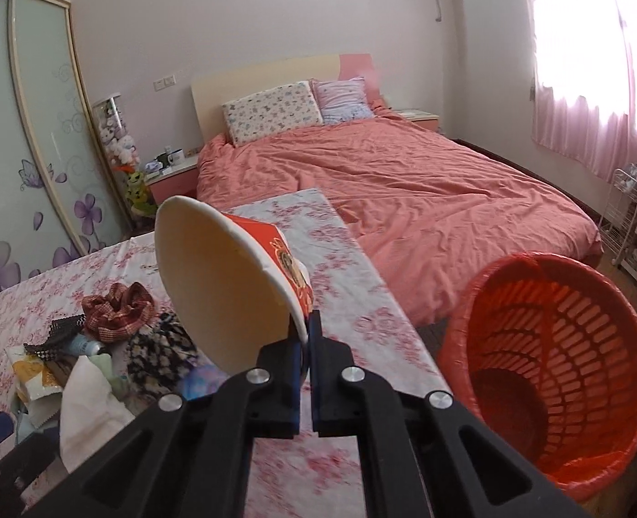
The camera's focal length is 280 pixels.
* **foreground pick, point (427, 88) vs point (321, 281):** Point (321, 281)
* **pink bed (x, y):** (398, 184)
